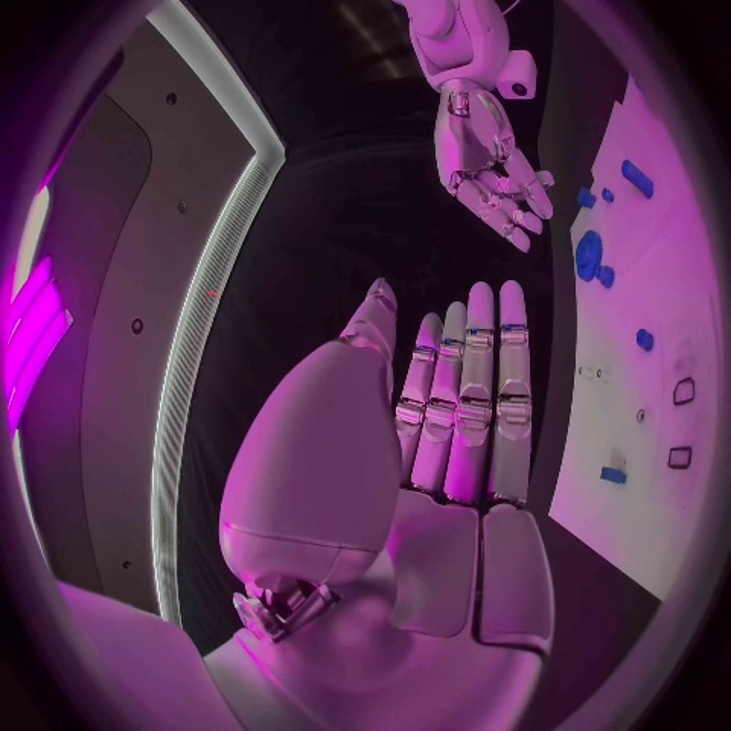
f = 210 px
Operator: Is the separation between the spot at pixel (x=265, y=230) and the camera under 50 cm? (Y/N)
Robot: N
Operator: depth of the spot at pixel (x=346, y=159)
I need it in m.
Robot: 0.888 m
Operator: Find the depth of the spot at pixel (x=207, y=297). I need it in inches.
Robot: 37.9 in
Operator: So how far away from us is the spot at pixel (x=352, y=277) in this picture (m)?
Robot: 0.715 m
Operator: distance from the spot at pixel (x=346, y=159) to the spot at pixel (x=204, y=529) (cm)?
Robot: 173.5 cm
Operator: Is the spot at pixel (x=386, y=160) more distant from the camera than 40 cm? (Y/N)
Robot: Y
